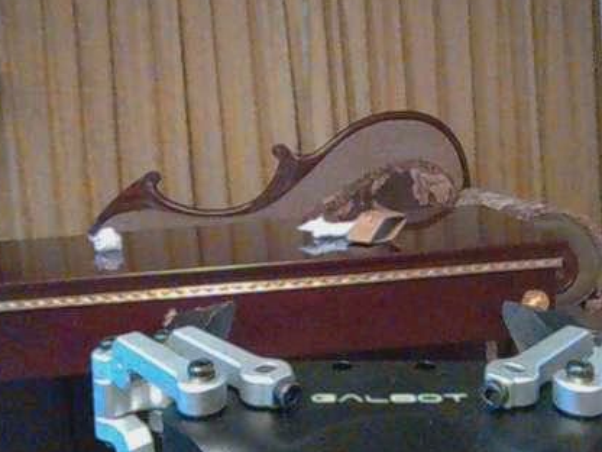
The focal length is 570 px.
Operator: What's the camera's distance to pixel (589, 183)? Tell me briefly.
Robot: I'd estimate 2.97 meters.
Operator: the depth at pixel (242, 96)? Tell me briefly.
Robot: Its depth is about 2.92 meters.
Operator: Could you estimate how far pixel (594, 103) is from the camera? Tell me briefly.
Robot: Looks like 2.91 meters.
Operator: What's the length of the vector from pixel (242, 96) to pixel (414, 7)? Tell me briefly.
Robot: Somewhere around 1.01 meters.
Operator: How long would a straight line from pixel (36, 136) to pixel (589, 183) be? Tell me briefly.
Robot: roughly 2.93 meters
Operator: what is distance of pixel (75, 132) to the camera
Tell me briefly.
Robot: 2.96 meters or so.
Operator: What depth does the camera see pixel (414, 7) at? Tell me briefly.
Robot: Maybe 2.86 meters.
